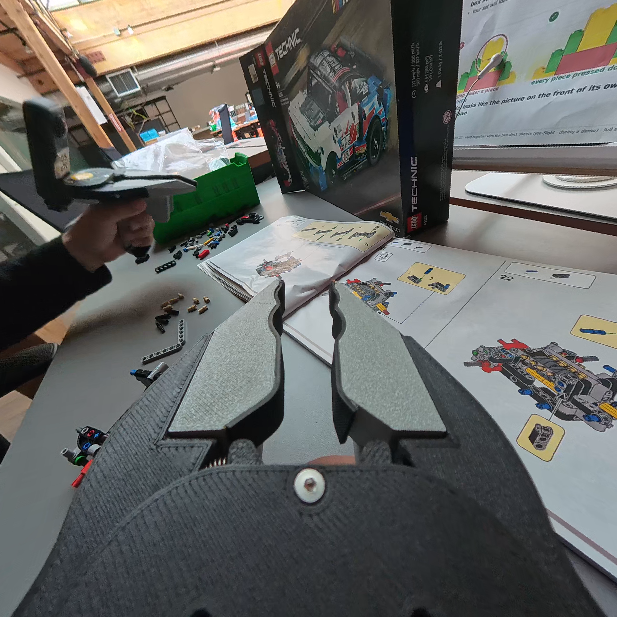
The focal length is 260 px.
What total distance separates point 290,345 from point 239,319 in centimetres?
14.7

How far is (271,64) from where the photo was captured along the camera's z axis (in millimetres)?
471

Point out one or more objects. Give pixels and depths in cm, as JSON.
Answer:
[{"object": "box", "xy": [350, 117], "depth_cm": 32.6}, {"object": "plastic bag", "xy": [173, 153], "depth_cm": 65.3}, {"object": "green bin", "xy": [213, 197], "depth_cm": 59.9}, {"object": "open instruction pages", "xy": [500, 334], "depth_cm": 18.8}, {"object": "monitor", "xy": [534, 83], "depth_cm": 24.6}]

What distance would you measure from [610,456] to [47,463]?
15.14 inches

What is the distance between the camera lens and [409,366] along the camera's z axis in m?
0.082

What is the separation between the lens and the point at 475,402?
0.071 m

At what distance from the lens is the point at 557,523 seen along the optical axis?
11.2 centimetres

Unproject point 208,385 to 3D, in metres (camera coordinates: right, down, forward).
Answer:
(-0.029, 0.022, 0.075)

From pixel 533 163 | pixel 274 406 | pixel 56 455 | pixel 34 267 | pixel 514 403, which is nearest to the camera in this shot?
pixel 274 406

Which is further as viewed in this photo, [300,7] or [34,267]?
[34,267]

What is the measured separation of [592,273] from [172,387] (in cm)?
29.8

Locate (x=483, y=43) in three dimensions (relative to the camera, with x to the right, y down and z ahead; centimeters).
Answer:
(18.8, -28.3, 27.7)

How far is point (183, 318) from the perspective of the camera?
33.6 centimetres

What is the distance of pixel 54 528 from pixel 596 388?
354mm

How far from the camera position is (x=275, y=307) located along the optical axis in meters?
0.110

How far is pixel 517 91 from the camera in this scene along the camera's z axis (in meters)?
0.257

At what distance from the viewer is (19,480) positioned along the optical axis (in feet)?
0.710

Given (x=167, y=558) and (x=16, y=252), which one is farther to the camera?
(x=16, y=252)
